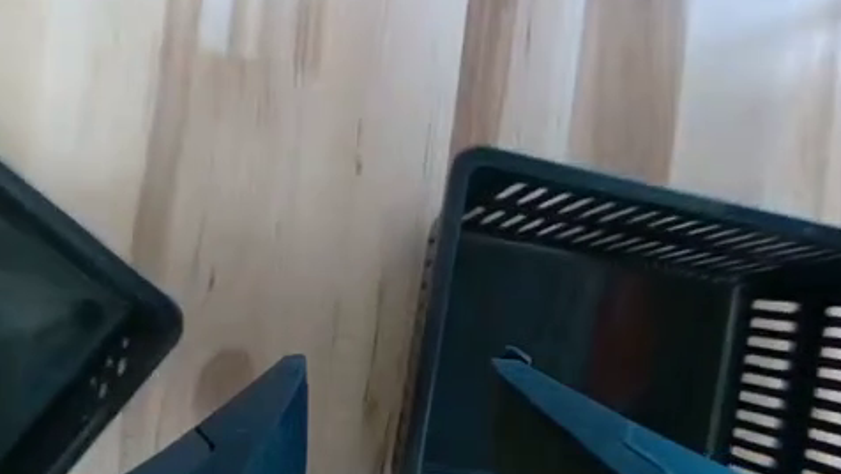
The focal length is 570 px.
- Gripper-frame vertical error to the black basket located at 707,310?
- 3.0 centimeters down
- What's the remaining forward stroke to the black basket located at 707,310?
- 9.9 centimeters
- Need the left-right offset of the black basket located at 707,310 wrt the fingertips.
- 12.5 centimeters to the right
